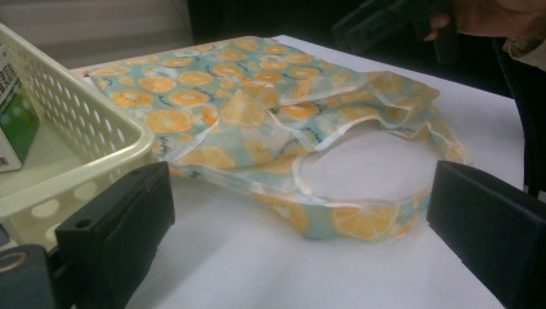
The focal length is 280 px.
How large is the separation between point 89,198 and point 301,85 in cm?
30.3

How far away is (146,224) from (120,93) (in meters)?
0.318

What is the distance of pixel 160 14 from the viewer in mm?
1498

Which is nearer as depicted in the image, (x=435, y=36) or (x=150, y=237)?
(x=150, y=237)

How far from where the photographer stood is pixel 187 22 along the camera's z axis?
162.5 cm

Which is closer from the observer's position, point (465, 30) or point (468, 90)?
point (465, 30)

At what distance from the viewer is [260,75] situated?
0.430 m

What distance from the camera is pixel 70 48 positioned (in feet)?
4.242

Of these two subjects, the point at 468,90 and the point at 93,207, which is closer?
the point at 93,207

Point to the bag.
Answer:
(283, 116)

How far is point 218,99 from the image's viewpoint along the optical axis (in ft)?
1.151

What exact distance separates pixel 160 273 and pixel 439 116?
1.172ft

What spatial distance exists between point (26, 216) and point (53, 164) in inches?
6.40

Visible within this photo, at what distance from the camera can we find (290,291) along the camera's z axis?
0.550 feet

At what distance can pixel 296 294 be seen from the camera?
16.7 cm

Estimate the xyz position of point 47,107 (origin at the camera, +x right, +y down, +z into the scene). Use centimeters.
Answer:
(-20.6, -4.3, 25.3)

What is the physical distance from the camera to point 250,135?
0.817ft

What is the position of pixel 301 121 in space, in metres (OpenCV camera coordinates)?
(0.033, -0.038, 0.321)
